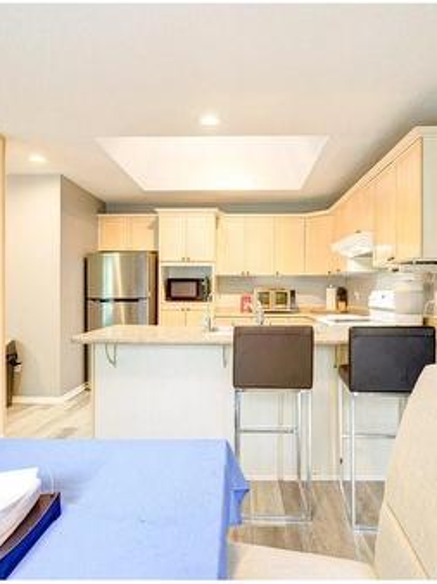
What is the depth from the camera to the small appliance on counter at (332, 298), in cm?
594.1
